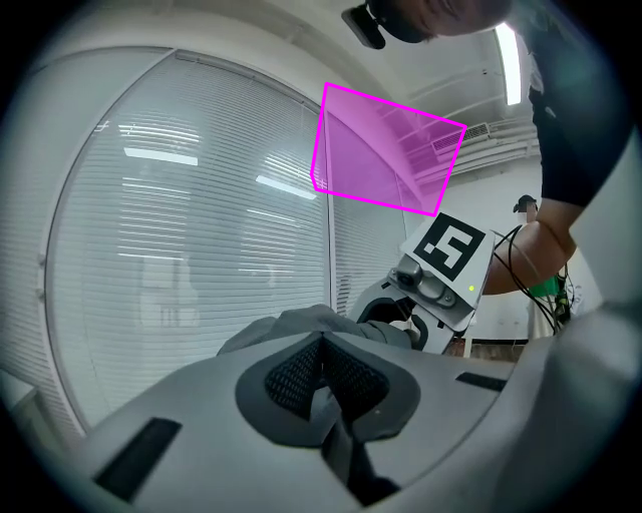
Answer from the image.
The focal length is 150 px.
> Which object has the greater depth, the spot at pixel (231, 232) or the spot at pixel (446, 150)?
The spot at pixel (446, 150).
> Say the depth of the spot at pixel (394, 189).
Around 135.5 cm.
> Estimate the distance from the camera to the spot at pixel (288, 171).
Around 60.1 cm.
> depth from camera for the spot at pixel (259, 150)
Around 52.1 cm.
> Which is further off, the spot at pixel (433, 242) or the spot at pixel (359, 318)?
The spot at pixel (359, 318).
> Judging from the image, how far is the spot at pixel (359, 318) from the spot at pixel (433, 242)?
Around 12.4 cm.
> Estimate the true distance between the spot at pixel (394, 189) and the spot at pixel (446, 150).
Around 136.1 cm.
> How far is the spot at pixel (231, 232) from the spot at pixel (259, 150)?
Around 37.0 cm.
